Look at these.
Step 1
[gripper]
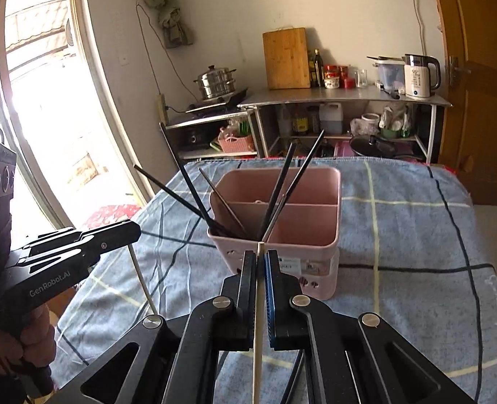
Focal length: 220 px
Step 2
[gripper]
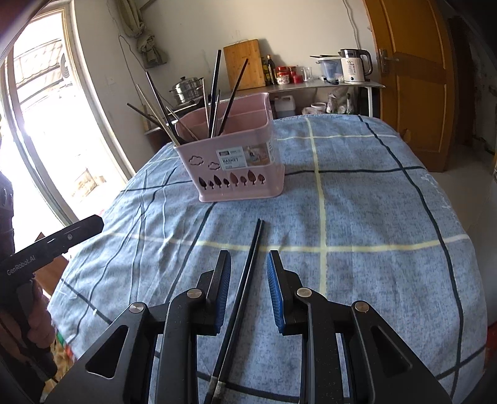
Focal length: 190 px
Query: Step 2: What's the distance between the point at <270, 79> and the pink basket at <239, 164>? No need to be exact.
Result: 144 cm
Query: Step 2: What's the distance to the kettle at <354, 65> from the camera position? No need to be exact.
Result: 76 cm
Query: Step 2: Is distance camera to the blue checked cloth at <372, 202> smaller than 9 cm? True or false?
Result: False
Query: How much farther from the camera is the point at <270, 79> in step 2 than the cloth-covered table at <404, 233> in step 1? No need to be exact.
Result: 100 cm
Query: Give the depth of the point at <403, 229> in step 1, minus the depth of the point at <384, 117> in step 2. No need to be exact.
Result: -69 cm
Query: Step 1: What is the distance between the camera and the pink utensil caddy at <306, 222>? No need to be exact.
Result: 25 cm
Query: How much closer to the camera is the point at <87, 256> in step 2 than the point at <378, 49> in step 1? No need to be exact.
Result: 71 cm
